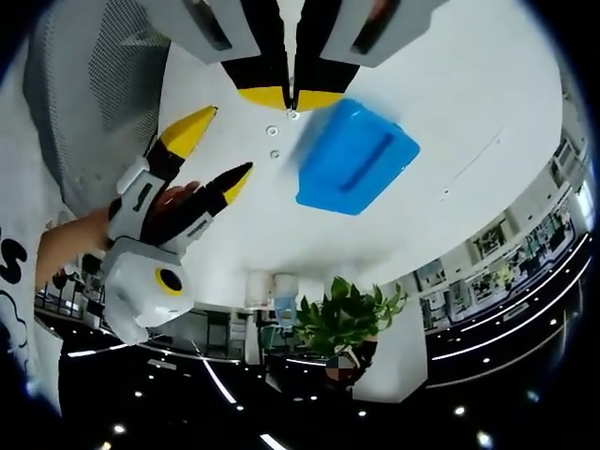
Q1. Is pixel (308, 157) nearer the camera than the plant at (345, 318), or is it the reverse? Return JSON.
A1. {"value": "pixel (308, 157)"}

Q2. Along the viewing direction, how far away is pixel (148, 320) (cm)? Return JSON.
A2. {"value_cm": 10.6}

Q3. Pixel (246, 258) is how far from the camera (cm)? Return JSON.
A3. {"value_cm": 59.9}

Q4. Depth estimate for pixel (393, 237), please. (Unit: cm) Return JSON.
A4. {"value_cm": 54.0}

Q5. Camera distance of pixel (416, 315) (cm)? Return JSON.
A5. {"value_cm": 236.9}

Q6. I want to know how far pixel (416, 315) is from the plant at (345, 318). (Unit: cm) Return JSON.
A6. {"value_cm": 303.4}

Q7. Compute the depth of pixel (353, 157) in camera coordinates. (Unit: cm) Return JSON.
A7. {"value_cm": 29.9}

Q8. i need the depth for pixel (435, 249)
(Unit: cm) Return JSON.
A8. {"value_cm": 68.4}

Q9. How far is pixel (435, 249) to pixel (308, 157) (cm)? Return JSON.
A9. {"value_cm": 77.0}

